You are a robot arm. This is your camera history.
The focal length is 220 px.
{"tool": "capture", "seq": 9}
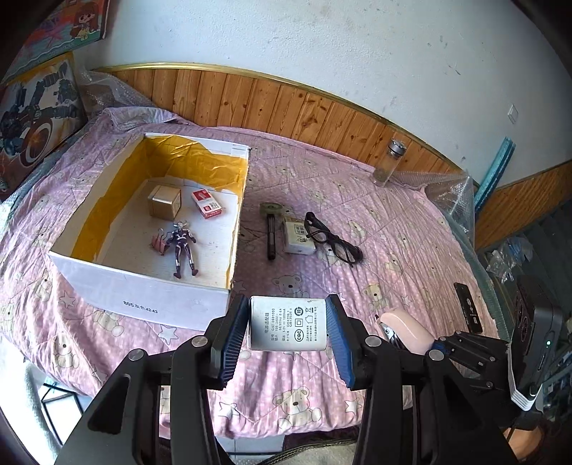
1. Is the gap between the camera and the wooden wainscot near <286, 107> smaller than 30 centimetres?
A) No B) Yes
A
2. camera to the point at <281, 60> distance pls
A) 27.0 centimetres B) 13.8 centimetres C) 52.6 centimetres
C
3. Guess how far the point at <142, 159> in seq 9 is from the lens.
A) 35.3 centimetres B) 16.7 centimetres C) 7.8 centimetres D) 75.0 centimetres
A
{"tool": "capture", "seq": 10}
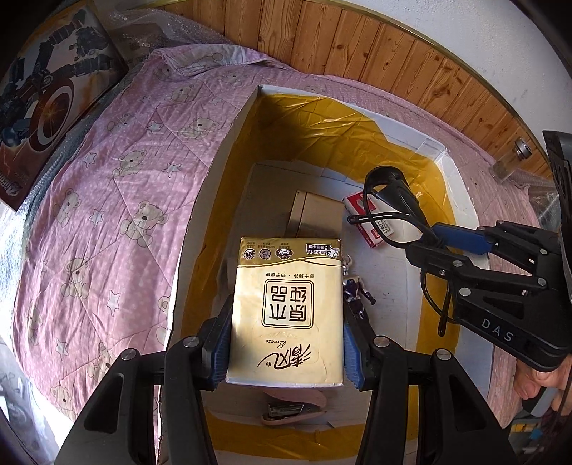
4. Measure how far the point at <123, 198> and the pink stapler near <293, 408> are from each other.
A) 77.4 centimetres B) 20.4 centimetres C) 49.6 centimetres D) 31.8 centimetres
D
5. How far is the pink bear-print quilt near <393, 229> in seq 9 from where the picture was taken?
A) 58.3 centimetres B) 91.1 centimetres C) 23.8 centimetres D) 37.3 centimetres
A
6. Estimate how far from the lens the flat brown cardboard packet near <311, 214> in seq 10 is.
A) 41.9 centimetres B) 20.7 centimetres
B
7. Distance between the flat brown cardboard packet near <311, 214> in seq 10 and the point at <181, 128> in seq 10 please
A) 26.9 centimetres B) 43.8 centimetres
A
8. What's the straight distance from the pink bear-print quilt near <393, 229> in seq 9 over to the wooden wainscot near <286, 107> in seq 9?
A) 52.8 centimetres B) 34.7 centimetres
A
